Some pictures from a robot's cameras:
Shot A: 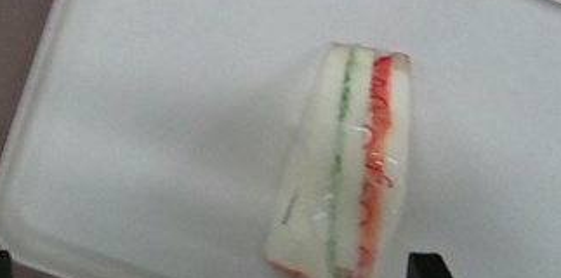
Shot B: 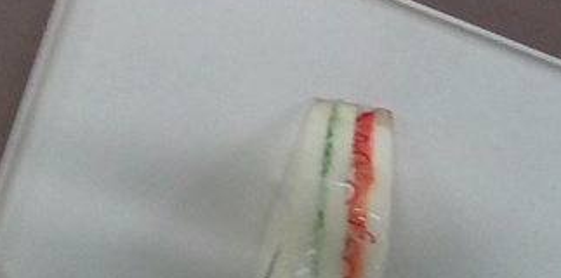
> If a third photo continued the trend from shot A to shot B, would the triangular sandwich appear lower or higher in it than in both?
lower
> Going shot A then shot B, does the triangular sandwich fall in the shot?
yes
